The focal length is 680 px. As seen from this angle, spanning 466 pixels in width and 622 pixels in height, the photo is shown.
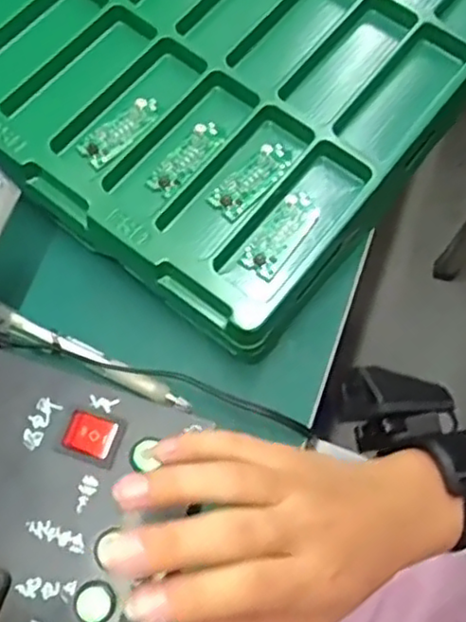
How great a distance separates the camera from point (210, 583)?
0.778ft

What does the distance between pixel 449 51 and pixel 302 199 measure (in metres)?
0.152

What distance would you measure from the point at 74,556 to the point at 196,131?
0.838ft

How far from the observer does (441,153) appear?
1405mm

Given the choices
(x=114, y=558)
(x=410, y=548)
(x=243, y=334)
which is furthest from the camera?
(x=243, y=334)

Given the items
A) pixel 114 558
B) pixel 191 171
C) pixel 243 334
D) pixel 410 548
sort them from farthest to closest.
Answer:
pixel 191 171 > pixel 243 334 > pixel 410 548 > pixel 114 558

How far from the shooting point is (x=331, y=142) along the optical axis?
41.1cm

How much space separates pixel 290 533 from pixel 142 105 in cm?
28.4

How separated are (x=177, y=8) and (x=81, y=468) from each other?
30.7 centimetres

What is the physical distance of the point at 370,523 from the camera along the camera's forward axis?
0.299 m

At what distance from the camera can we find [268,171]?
415mm

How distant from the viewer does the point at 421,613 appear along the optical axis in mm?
472

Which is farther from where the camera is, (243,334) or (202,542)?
(243,334)

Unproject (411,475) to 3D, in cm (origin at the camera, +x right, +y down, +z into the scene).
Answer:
(8.5, 7.8, 32.5)

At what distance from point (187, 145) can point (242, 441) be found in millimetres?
208

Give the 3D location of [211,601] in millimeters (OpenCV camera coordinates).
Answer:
(-7, 100, 236)

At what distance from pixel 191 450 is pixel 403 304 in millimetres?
1042

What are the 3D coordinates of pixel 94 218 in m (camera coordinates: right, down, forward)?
(-0.080, -0.053, 0.389)

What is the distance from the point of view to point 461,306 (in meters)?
1.230

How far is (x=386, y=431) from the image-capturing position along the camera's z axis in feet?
1.183

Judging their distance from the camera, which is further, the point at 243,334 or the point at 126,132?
the point at 126,132

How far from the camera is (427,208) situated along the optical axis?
150.6cm

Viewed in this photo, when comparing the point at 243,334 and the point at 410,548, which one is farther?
the point at 243,334
